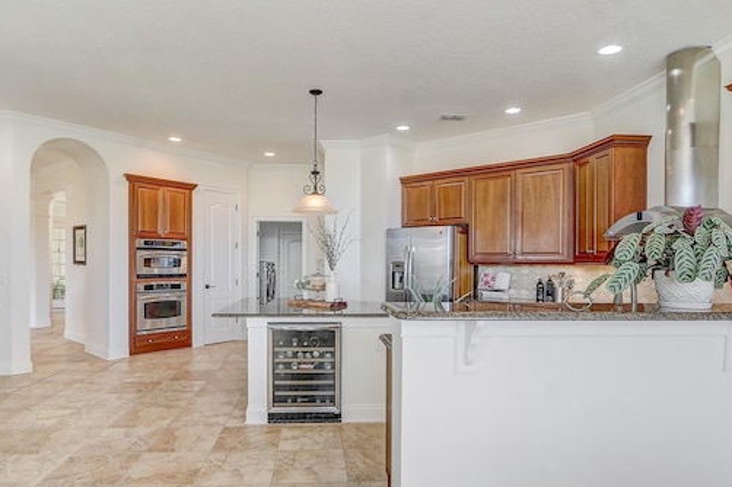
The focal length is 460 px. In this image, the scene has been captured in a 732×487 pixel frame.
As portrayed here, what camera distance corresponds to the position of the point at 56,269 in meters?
10.3

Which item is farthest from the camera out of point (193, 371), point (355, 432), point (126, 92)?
point (193, 371)

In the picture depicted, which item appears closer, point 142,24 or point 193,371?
point 142,24

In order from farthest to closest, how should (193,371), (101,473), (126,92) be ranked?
(193,371) > (126,92) > (101,473)

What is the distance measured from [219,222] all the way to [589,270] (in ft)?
16.7

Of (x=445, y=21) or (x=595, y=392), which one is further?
(x=445, y=21)

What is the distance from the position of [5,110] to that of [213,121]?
2.13 m

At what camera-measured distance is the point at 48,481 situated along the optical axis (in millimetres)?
2570

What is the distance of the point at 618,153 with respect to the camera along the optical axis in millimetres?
3928

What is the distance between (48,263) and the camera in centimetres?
846

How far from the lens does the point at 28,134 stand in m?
4.98

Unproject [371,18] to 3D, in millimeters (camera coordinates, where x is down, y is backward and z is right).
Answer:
(-1396, -2974, 22)

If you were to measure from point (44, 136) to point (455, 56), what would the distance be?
4.59 metres

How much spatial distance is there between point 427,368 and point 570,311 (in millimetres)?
618

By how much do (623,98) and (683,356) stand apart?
312cm

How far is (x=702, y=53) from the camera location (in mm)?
3413

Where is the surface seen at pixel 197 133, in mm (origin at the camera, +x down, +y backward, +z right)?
(-1348, -5670, -2088)

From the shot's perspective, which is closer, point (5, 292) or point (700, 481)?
point (700, 481)

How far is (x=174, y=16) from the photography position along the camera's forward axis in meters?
2.89

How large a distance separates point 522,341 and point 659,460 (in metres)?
0.78

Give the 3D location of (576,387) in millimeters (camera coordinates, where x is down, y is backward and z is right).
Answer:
(598, -1935, 866)

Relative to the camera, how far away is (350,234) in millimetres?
5956

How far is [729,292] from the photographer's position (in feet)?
10.6
